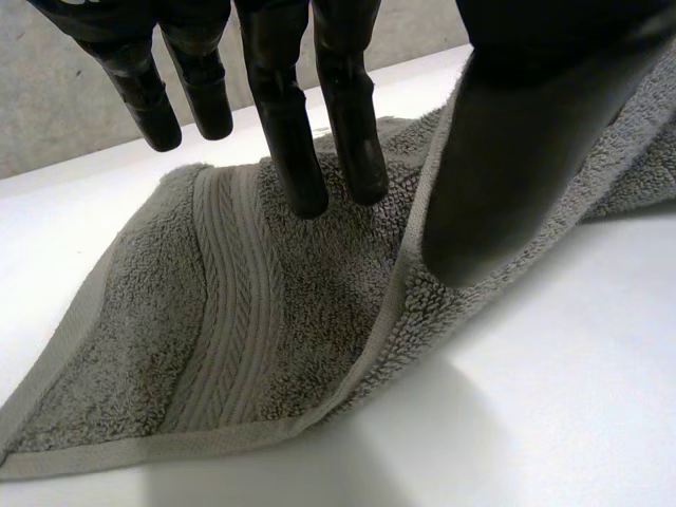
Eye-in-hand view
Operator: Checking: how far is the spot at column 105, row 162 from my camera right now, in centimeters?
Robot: 50.5 cm
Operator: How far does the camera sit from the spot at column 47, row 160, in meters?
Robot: 0.557 m
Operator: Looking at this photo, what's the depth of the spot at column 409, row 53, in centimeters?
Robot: 74.6 cm
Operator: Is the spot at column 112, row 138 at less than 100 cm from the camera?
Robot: Yes
